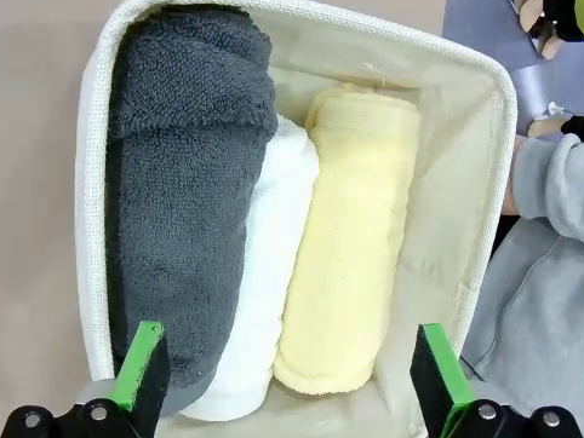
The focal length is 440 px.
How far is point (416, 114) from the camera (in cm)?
27.6
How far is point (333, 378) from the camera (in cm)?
28.4
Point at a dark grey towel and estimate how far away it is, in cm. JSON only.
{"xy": [184, 191], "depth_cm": 17.0}
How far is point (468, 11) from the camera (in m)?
1.319
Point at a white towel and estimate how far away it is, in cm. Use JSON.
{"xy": [257, 290], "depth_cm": 25.9}
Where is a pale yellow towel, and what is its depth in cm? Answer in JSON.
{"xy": [341, 241], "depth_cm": 27.2}
